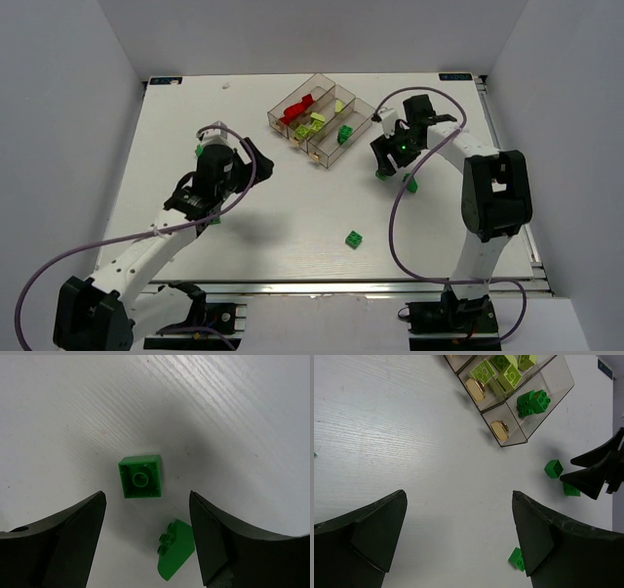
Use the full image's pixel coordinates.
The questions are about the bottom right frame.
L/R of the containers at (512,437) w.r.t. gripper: right
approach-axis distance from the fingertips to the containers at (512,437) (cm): 18.2
